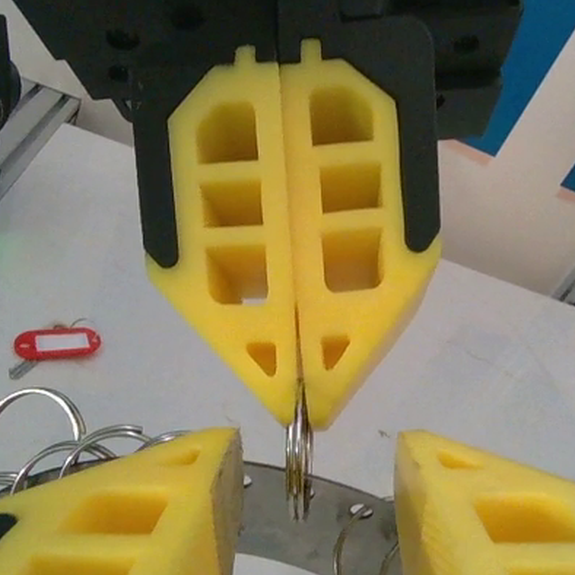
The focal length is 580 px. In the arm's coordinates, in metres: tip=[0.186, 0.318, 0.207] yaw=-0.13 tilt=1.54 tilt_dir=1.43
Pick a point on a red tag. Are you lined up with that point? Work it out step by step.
Red tag: at (56, 343)
Where the gripper would land, going straight down: below the picture
Gap right in the picture ~ -0.083 m
Gap up in the picture ~ 0.206 m
Picture right, in the arm's axes = (cos(yaw), sin(yaw)) = (cos(-0.13), sin(-0.13)) = (0.992, -0.130)
Picture up, in the arm's axes = (-sin(yaw), cos(yaw)) = (0.130, 0.992)
Move = gap right * picture right + gap up * picture up = -0.083 * (0.992, -0.130) + 0.206 * (0.130, 0.992) = (-0.056, 0.215) m
Goal = tip + move = (0.186, 0.318) + (-0.056, 0.215) = (0.130, 0.533) m
Length of the move = sqrt((-0.056)**2 + 0.215**2) = 0.222 m
Lined up (within 0.02 m)? 0.222 >= 0.02, so no
